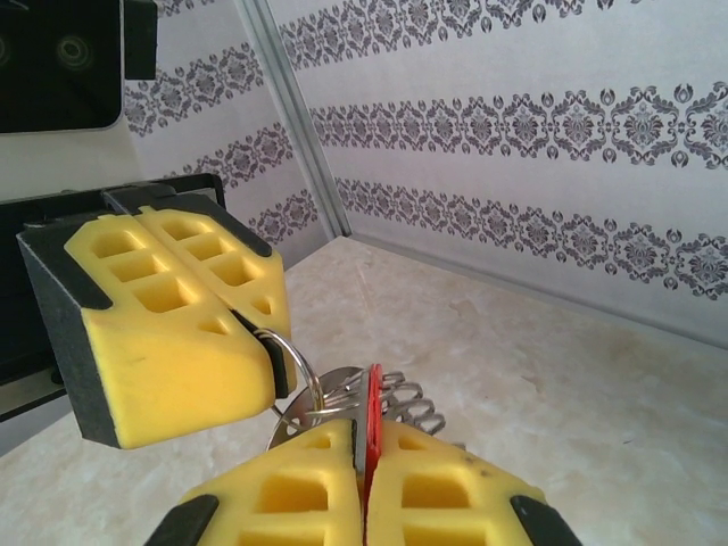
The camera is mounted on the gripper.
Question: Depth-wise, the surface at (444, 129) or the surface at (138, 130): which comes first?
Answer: The surface at (444, 129)

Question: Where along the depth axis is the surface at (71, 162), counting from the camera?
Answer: 13.8 centimetres

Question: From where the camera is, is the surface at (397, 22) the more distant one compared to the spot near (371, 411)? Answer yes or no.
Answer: Yes

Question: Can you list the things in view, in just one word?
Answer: Grippers

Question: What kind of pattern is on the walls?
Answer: The walls have rows of dark, ornate floral motifs on a pale background.

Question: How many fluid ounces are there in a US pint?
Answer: 16 fluid ounces

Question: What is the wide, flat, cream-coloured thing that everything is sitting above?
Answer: a tabletop or counter

